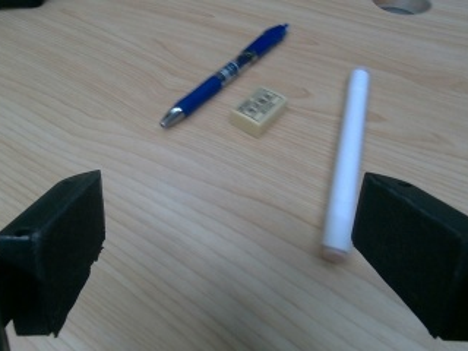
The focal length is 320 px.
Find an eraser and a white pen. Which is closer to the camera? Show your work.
Eraser: pixel (258, 111), depth ≈ 19.6 cm
White pen: pixel (344, 186), depth ≈ 16.5 cm
Compare the depths: 16.5 < 19.6
Closer: white pen
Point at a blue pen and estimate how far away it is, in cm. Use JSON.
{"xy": [274, 34], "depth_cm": 25.3}
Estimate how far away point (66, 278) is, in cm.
7.3
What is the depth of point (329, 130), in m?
0.20
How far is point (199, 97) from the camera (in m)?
0.21
